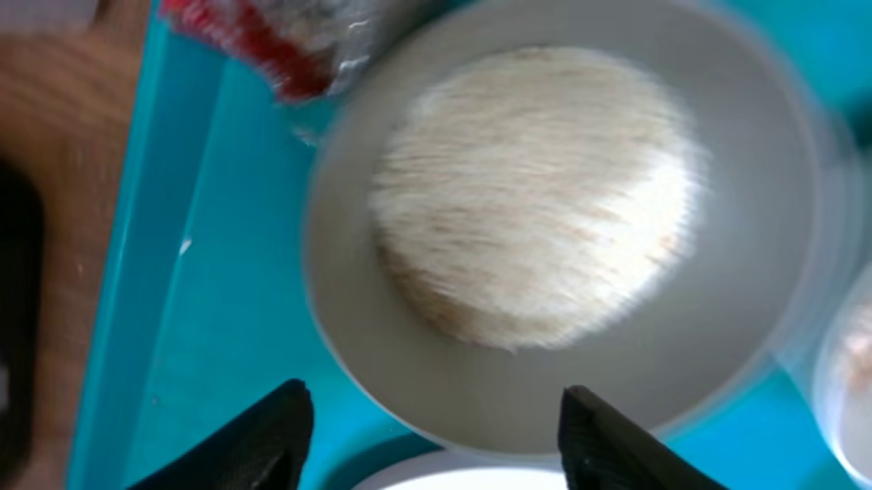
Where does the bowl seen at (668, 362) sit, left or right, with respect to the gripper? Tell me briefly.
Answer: From what I can see, right.
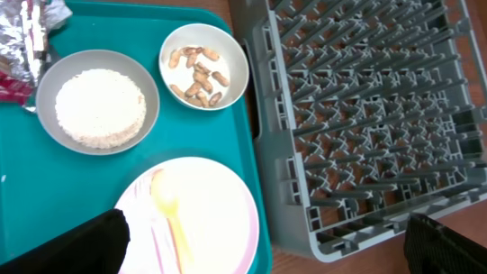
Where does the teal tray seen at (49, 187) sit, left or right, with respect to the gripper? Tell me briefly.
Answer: From what I can see, left.
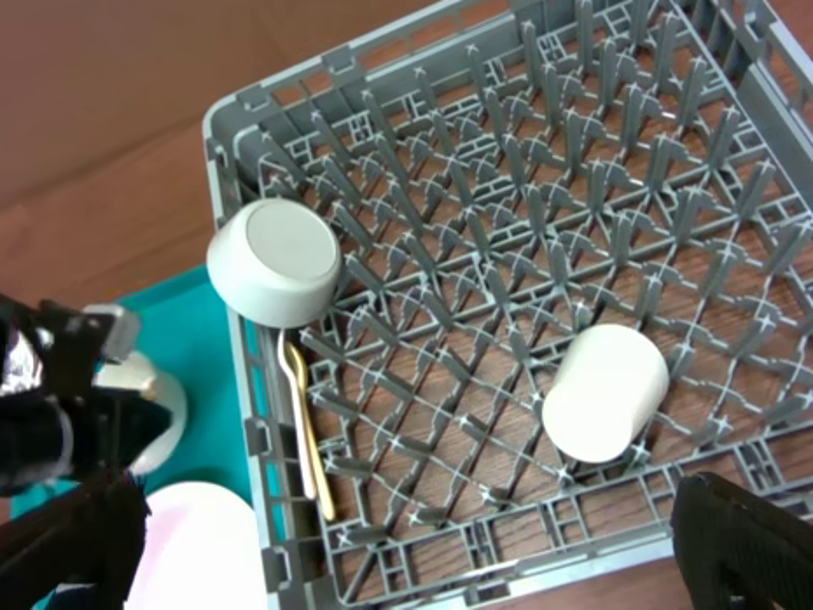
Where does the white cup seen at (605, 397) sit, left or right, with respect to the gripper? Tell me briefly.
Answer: From what I can see, right.
